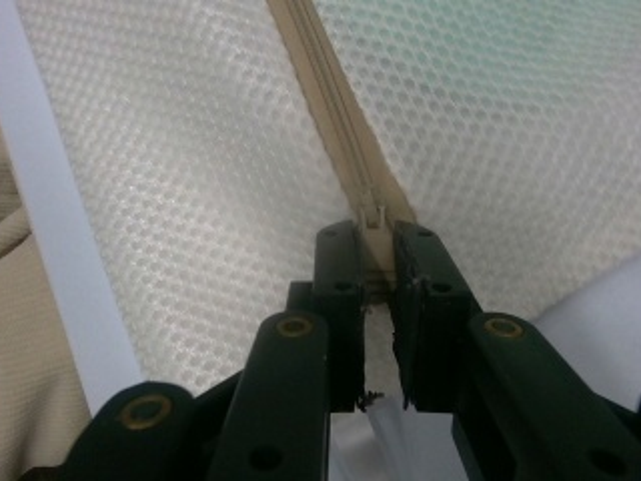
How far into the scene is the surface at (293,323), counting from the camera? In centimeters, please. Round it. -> 7 centimetres.
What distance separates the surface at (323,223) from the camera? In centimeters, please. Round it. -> 11 centimetres.
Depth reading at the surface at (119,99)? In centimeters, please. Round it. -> 13 centimetres.
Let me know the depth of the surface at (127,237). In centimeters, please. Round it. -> 11 centimetres.
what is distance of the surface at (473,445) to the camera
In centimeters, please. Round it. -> 7 centimetres.
